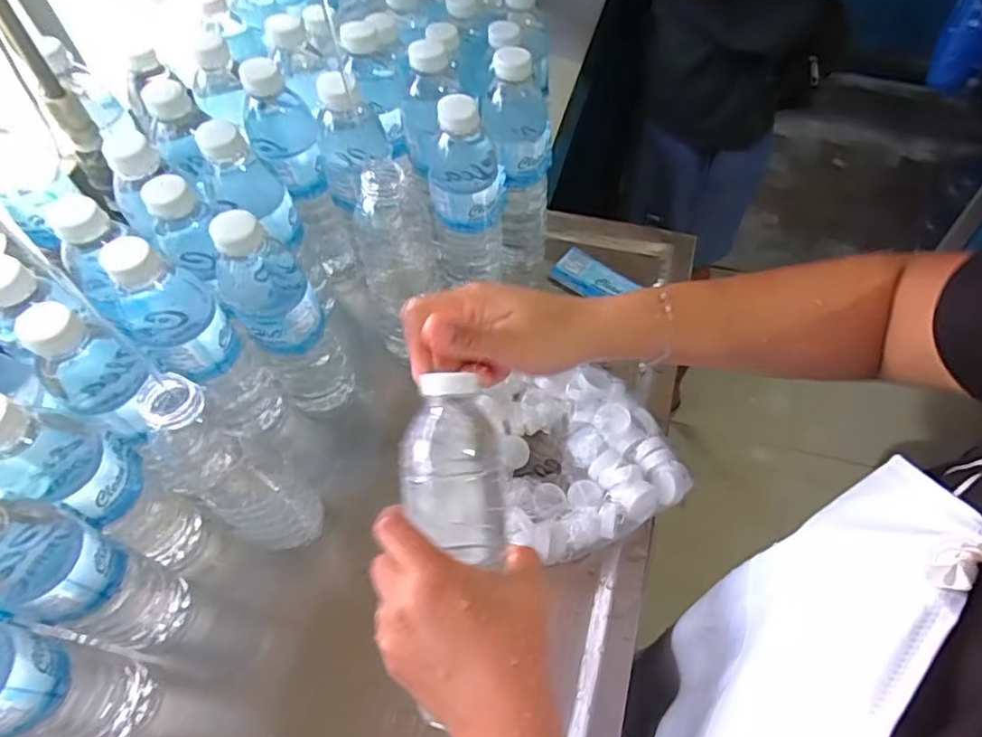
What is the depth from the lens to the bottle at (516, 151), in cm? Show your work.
Opposite edges: (504, 46), (538, 283)
Physical size across the line of sight ≈ 23.2 cm
Size in the image = sqrt((538 - 504)^2 + (283 - 46)^2) = 239 px
Focal length ≈ 610 px
Depth = focal length * physical size / size in the image = 610 * 23.2 / 239 = 59.2 cm
